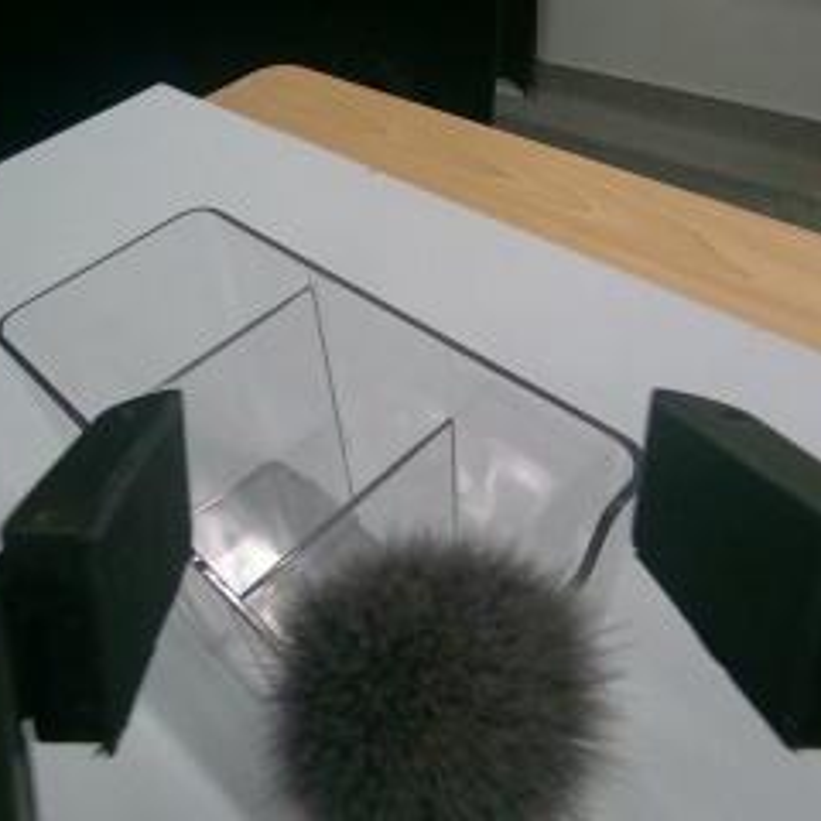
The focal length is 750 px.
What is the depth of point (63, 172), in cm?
42.8
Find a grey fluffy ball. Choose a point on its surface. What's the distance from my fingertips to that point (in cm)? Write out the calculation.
Where the fingertips would meet: at (403, 453), depth ~ 11.2 cm
Grey fluffy ball: at (439, 685), depth ~ 5.7 cm
Forward = object depth - fingertip depth = 5.7 - 11.2 = -5.5 cm
Right of the fingertips ~ -0.2 cm
Down from the fingertips ~ 1.5 cm
Total distance = sqrt(forward**2 + right**2 + down**2) = sqrt((-5.5)**2 + (-0.2)**2 + 1.5**2) = 5.7 cm
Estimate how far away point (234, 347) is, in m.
0.16
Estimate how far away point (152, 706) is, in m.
0.21
